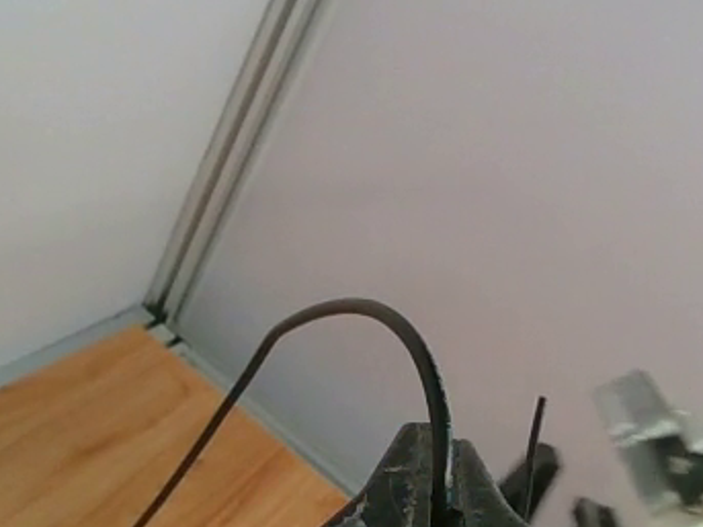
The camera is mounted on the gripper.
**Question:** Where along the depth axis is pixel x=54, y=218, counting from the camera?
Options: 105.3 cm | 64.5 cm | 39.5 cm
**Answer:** 64.5 cm

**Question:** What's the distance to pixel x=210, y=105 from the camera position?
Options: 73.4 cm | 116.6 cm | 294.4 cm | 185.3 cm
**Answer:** 73.4 cm

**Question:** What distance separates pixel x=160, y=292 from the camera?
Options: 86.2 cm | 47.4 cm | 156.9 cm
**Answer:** 86.2 cm

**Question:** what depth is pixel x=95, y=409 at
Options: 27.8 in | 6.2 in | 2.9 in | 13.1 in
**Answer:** 27.8 in

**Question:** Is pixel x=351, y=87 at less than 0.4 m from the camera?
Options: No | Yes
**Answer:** No

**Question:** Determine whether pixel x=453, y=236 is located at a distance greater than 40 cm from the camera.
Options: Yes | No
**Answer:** Yes

